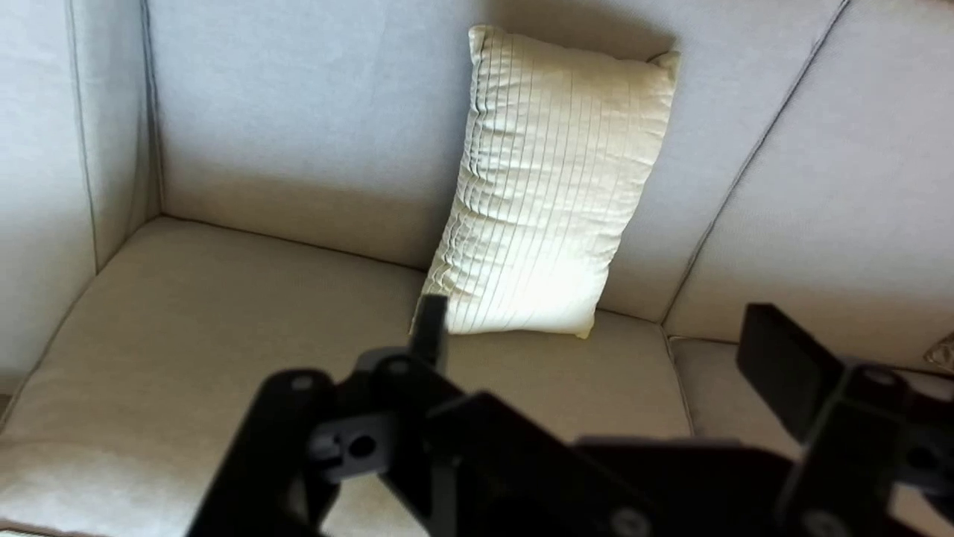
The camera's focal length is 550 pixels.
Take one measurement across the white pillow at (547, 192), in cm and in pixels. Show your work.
Actual size ~ 37.5 cm
Endpoints: (523, 329), (573, 50)
Size in the image = sqrt((573 - 523)**2 + (329 - 50)**2) = 283 px
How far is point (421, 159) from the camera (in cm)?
78.3
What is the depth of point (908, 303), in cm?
94.2
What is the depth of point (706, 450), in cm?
9.3
